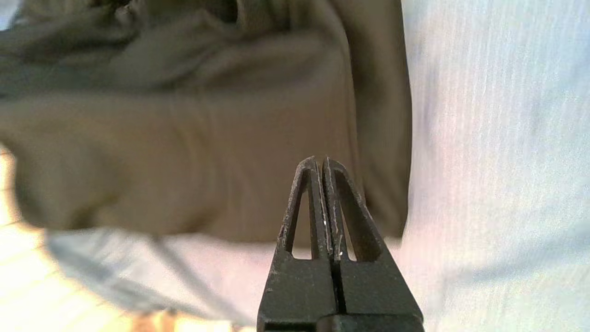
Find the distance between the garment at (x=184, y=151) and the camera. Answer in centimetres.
26.7 cm

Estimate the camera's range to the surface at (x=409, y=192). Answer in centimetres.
26.7 cm

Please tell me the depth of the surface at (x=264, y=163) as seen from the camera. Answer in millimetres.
252 mm

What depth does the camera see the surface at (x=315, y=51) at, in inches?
8.4 in

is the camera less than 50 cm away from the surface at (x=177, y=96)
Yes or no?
yes

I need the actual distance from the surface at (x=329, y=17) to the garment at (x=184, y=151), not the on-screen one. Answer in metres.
0.165 m

